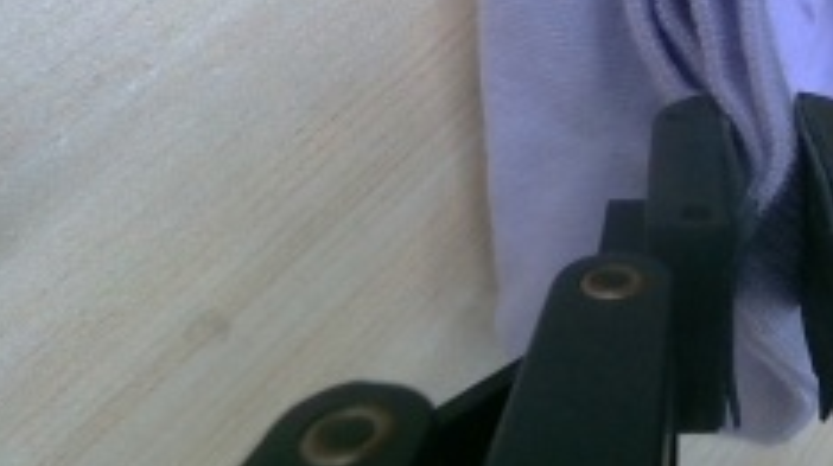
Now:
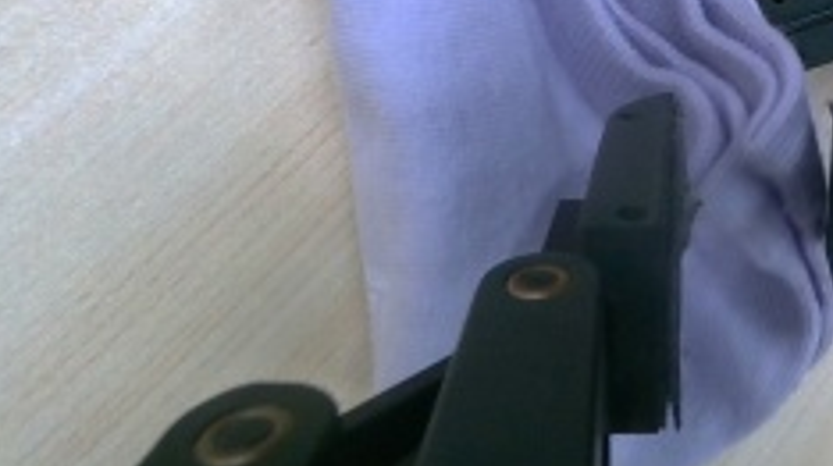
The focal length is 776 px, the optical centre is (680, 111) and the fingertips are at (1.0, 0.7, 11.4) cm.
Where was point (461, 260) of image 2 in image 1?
[632, 107]
